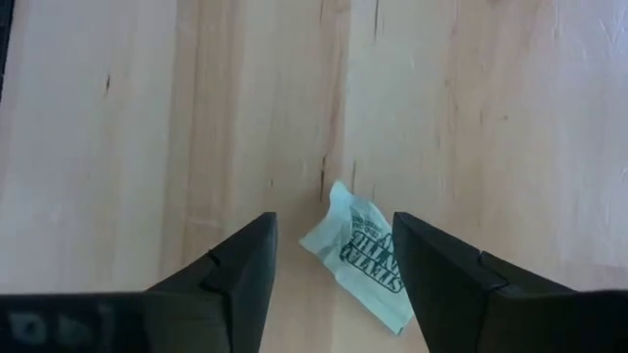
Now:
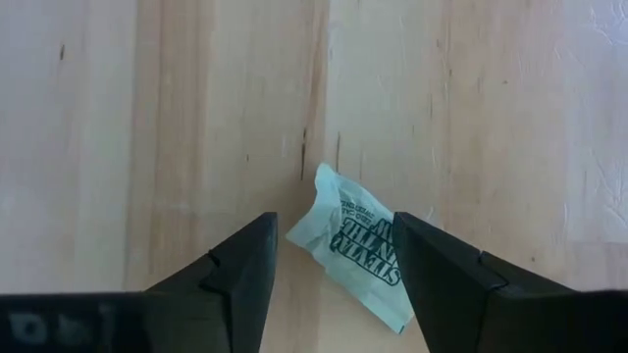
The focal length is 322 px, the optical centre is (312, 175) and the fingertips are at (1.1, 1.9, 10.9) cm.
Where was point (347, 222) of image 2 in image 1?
[356, 234]
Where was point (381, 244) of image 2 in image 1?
[387, 257]
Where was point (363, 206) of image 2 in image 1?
[371, 221]
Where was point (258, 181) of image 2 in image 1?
[279, 199]
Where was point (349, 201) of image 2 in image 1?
[359, 216]
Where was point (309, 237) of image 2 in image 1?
[320, 246]
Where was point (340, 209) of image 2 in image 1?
[350, 223]
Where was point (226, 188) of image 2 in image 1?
[250, 205]
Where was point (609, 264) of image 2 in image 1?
[598, 282]
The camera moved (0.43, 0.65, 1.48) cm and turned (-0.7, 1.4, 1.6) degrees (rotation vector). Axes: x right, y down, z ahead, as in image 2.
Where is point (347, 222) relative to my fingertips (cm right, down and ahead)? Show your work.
In image 1: (356, 234)
Lens distortion: small
Without the rotation = (356, 234) rotated by (0.7, -1.4, -1.6) degrees = (349, 229)
Shift in y = 229 - 222 = 7 px, too small to triangulate
Depth by eye ~ 10.5 cm
Right of the camera = (x - centre x) * depth / focal length = (347 - 312) * 10.5 / 322 = 1.1 cm
Down from the camera = (y - centre y) * depth / focal length = (222 - 175) * 10.5 / 322 = 1.5 cm
Offset = (right, down, depth) - fingertips = (1.1, 1.5, 10.5) - (1.1, 1.9, 10.9) = (0.0, -0.4, -0.4) cm
Would the fingertips close on that exact spot? yes
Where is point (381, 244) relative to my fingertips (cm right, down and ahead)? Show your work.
In image 1: (387, 257)
Lens distortion: small
Without the rotation = (387, 257) rotated by (0.7, -1.4, -1.6) degrees = (381, 250)
Shift in y = 250 - 244 = 6 px, too small to triangulate
Depth by eye ~ 10.6 cm
Right of the camera = (x - centre x) * depth / focal length = (381 - 312) * 10.6 / 322 = 2.3 cm
Down from the camera = (y - centre y) * depth / focal length = (244 - 175) * 10.6 / 322 = 2.3 cm
Offset = (right, down, depth) - fingertips = (2.3, 2.3, 10.6) - (1.1, 1.9, 10.9) = (1.2, 0.4, -0.3) cm
Would the fingertips close on that exact spot? yes
